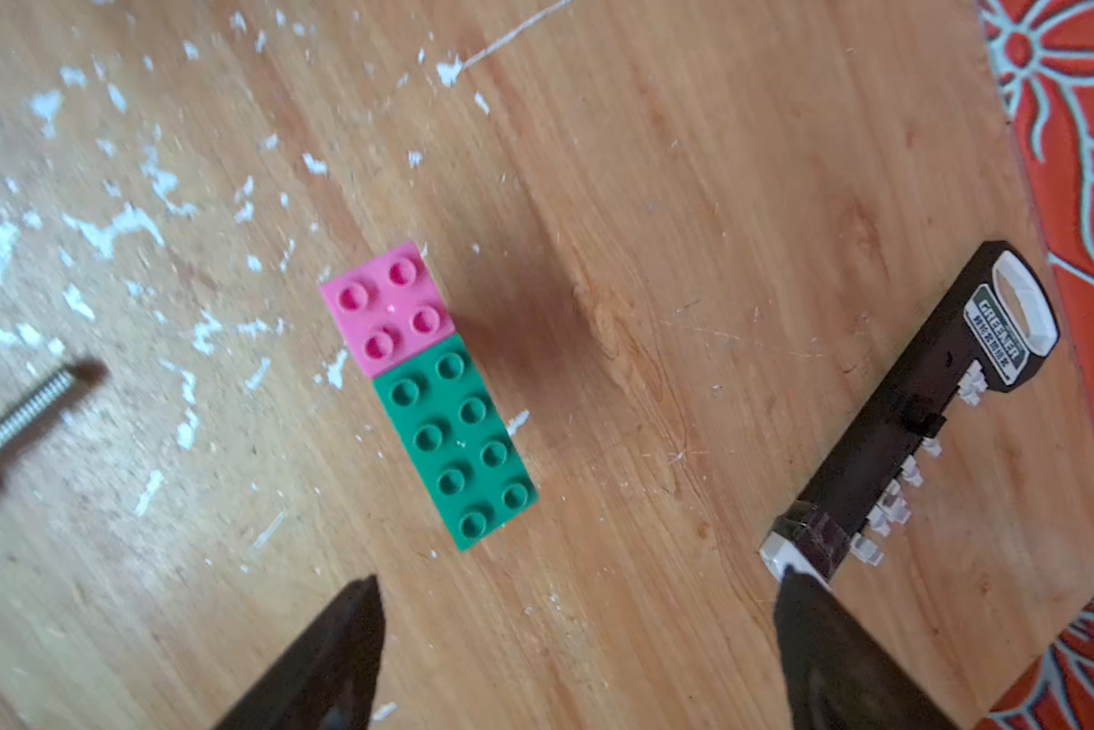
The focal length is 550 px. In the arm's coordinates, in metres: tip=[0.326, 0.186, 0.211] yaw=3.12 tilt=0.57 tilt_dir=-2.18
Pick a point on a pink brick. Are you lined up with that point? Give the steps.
Pink brick: at (387, 302)
Where the gripper would land: (489, 453)
Error right in the image ≈ -0.033 m
Error up in the image ≈ 0.047 m
Image right, in the arm's axes = (cos(yaw), sin(yaw)) = (cos(3.12), sin(3.12)) = (-1.000, 0.022)
Image up, in the arm's axes = (-sin(yaw), cos(yaw)) = (-0.022, -1.000)
Move = error right × image right + error up × image up = -0.033 × (-1.000, 0.022) + 0.047 × (-0.022, -1.000) = (0.032, -0.048) m
Target = tip + move = (0.326, 0.186) + (0.032, -0.048) = (0.358, 0.138) m
Distance to move = √(0.032² + (-0.048)²) = 0.058 m
Lined up (within 0.02 m)? 0.058 ≥ 0.02, so no
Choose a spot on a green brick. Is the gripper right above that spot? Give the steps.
Green brick: at (436, 398)
Where the gripper would land: (489, 453)
Error right in the image ≈ -0.017 m
Error up in the image ≈ 0.017 m
Image right, in the arm's axes = (cos(yaw), sin(yaw)) = (cos(3.12), sin(3.12)) = (-1.000, 0.022)
Image up, in the arm's axes = (-sin(yaw), cos(yaw)) = (-0.022, -1.000)
Move = error right × image right + error up × image up = -0.017 × (-1.000, 0.022) + 0.017 × (-0.022, -1.000) = (0.017, -0.017) m
Target = tip + move = (0.326, 0.186) + (0.017, -0.017) = (0.343, 0.169) m
Distance to move = √(0.017² + (-0.017)²) = 0.024 m
Lined up (within 0.02 m)? 0.024 ≥ 0.02, so no
